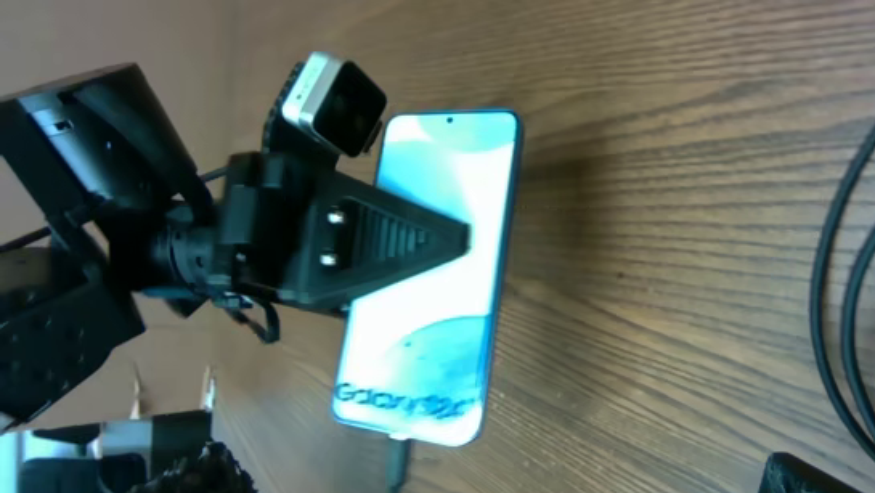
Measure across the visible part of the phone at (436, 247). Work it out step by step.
True size ≈ 15.1 cm
Edge pixels: (402, 437), (461, 112)
Apparent size = sqrt((461 - 402)^2 + (437 - 112)^2) = 330 px
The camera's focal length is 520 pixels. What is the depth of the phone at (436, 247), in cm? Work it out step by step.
Depth = focal length * true size / apparent size = 520 * 15.1 / 330 = 23.8 cm
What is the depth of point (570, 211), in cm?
32.0
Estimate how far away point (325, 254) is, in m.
0.239
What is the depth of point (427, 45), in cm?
43.0
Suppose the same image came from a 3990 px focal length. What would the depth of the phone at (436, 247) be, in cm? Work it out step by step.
Depth = focal length * true size / apparent size = 3990 * 15.1 / 330 = 182.6 cm
